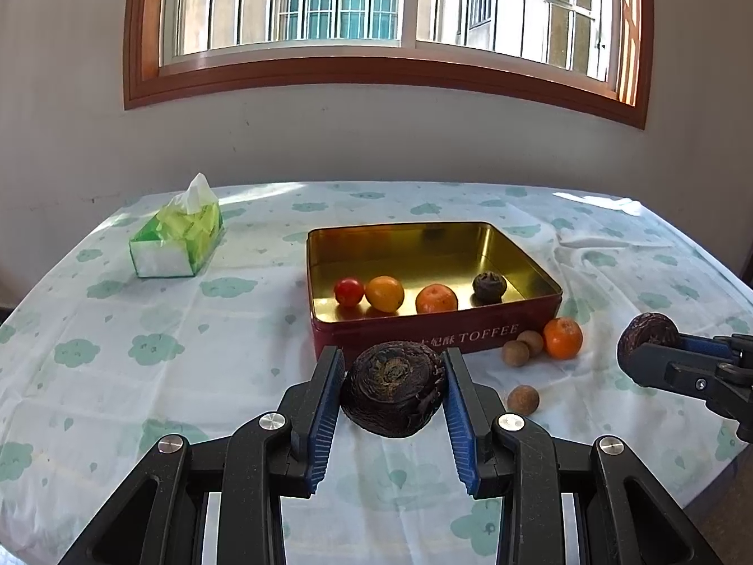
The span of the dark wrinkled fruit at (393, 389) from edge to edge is 3.1 cm.
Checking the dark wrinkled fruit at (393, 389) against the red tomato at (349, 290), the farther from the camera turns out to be the red tomato.
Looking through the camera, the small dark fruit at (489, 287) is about 36.2 cm away.
